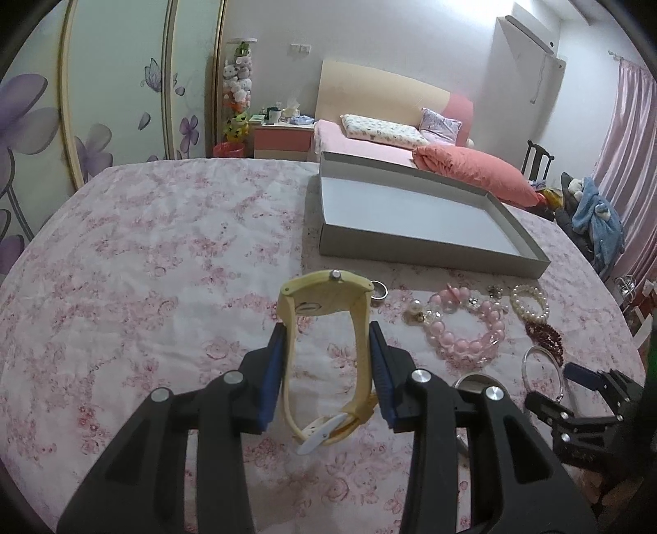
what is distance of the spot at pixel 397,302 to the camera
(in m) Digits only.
0.207
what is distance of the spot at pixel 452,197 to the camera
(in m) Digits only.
0.392
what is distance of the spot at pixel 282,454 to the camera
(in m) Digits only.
0.111
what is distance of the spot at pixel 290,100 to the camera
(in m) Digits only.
1.766
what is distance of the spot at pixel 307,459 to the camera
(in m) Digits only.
0.111
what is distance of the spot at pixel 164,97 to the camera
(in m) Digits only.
0.924
